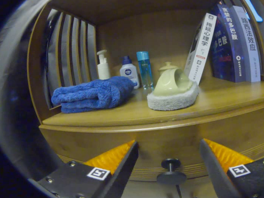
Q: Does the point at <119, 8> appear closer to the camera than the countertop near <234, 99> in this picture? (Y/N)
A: N.
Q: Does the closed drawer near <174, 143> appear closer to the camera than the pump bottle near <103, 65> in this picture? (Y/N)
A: Y.
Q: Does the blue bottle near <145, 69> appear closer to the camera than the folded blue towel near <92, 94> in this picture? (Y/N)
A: N.
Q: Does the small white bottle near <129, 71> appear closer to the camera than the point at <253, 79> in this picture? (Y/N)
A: N.
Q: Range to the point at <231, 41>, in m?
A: Maybe 0.198 meters.
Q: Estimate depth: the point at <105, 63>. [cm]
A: 43.5 centimeters, roughly.
